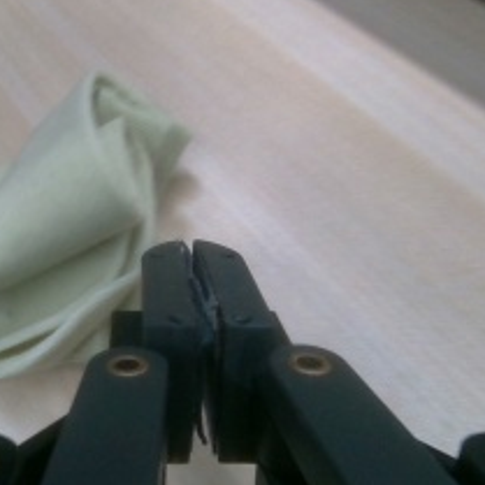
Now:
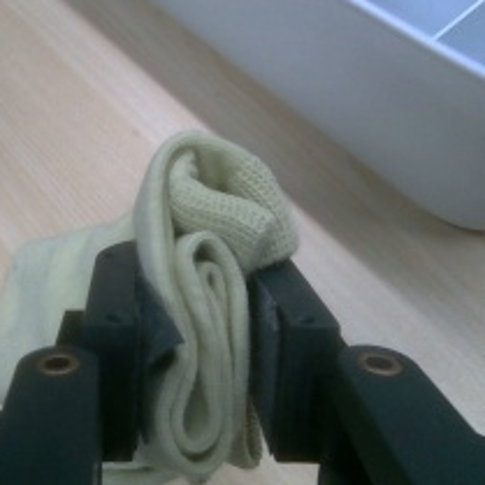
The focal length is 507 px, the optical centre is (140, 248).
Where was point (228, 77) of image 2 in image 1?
out of view
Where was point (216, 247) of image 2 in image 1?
moved
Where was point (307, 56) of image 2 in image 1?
out of view
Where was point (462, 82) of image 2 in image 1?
out of view
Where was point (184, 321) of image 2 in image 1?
moved
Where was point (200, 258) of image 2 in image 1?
moved
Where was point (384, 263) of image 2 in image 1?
out of view
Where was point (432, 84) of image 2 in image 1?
out of view
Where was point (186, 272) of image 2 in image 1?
moved
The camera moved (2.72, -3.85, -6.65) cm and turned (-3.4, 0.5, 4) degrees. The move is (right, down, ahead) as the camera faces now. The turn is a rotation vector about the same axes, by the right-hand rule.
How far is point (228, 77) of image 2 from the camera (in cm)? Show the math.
In image 1: out of view, so can't triangulate
Depth ≈ 24.0 cm
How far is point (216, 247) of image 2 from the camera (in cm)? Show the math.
In image 1: it moved, so can't triangulate
Depth ≈ 8.9 cm
